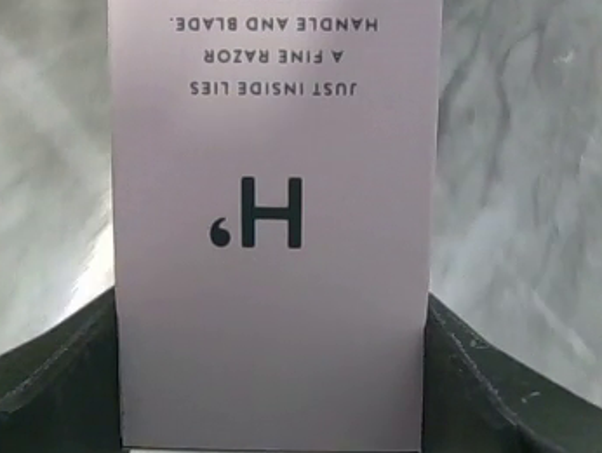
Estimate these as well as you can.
Which is at a greater distance from the camera, the spot at <427, 121> or the spot at <494, 263>? -> spot at <494, 263>
Given the spot at <6, 185> and the spot at <357, 35>, return the one farther from the camera. -> spot at <6, 185>
I need to know which of the spot at <100, 311> and the spot at <482, 309> is farther from the camera. -> spot at <482, 309>
I want to know how far the spot at <404, 70> is from the camera. Use centimetres. -> 11.5
